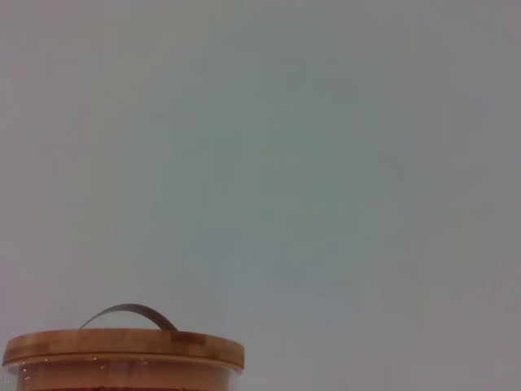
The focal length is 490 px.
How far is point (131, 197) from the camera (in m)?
0.436
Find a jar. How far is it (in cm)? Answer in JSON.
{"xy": [167, 358], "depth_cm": 26.6}
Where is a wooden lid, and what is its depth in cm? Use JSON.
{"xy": [172, 344], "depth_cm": 26.8}
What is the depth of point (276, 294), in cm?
41.1
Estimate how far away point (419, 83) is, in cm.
45.0
